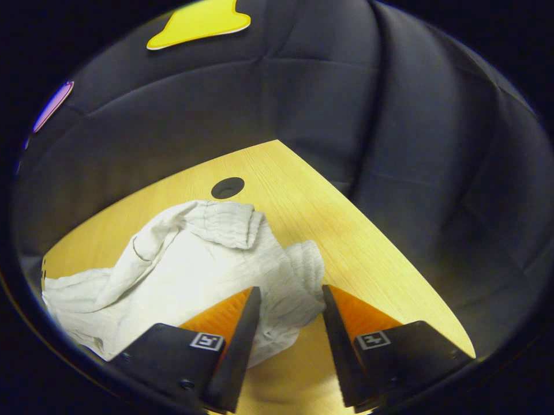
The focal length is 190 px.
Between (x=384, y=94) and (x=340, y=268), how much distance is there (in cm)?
37.7

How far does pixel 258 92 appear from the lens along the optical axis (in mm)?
285

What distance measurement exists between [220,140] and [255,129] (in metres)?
0.077

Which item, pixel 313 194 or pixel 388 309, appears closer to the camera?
pixel 388 309

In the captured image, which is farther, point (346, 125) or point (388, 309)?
point (346, 125)

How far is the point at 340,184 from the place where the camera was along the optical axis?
448 millimetres

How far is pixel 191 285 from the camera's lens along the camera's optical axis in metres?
0.143

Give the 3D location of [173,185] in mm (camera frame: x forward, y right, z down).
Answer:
(309, -195, -47)

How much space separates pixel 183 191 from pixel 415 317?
0.370 meters

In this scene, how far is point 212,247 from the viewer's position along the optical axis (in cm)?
16.6

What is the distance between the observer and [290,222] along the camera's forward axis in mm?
209

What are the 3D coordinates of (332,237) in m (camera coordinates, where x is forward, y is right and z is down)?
(0.185, 0.058, 0.036)

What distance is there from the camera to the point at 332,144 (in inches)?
15.33

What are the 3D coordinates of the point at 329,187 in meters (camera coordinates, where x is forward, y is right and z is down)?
(0.246, 0.072, -0.031)

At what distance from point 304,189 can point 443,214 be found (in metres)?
0.340

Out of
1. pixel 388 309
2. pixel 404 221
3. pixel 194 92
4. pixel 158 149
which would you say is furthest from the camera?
pixel 404 221

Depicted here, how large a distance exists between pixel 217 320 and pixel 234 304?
0.074 feet

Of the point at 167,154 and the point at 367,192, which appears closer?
the point at 167,154

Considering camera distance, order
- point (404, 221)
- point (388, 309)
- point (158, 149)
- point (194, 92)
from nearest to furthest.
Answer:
point (388, 309) → point (194, 92) → point (158, 149) → point (404, 221)

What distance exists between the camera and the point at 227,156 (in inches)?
14.27

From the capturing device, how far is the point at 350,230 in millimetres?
188

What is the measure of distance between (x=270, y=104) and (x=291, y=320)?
38.7 cm

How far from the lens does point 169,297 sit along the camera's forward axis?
13.4 centimetres
